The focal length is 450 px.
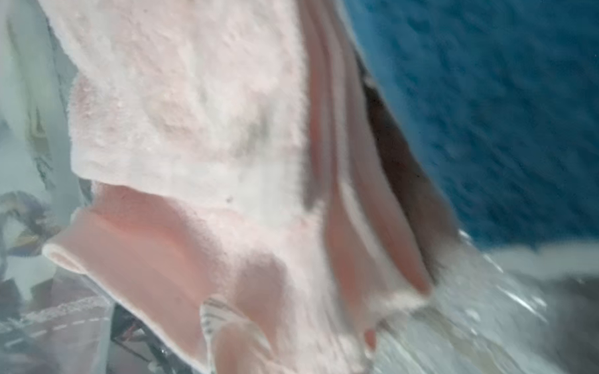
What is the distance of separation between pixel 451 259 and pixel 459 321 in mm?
17

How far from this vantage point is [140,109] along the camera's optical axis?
13.7cm

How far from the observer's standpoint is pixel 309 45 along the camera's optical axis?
7.7 cm

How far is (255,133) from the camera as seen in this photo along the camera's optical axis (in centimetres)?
9.5

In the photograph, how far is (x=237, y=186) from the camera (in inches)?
4.31

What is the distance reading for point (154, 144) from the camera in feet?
0.46

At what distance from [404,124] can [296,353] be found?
0.06m

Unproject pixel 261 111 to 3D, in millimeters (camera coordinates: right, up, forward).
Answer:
(-7, 14, 91)

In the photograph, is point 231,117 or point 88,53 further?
point 88,53

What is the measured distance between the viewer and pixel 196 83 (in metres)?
0.11

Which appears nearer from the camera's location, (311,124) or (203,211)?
(311,124)

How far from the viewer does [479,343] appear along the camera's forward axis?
0.11 m

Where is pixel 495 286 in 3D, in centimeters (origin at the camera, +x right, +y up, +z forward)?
(4.7, -2.2, 10.0)

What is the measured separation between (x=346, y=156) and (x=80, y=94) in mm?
122

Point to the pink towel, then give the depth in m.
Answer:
(175, 56), 0.109 m

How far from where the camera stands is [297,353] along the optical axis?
0.367 ft

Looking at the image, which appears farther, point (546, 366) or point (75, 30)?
point (75, 30)

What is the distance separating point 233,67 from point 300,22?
0.073ft
